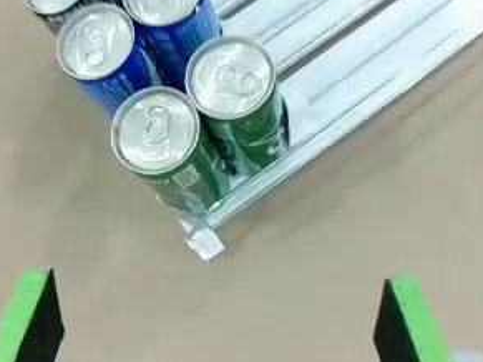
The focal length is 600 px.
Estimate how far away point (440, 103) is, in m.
0.45
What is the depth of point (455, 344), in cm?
38.9
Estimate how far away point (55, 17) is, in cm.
40.2
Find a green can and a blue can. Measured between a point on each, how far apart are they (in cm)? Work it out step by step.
Green can: pixel (233, 88), depth ~ 33.6 cm
Blue can: pixel (100, 48), depth ~ 35.9 cm
Difference in the image plane ~ 8.4 cm
Depth difference = 35.9 - 33.6 = 2.3 cm
Total distance = sqrt(difference in the image plane**2 + depth difference**2) = sqrt(8.4**2 + 2.3**2) = 8.7 cm
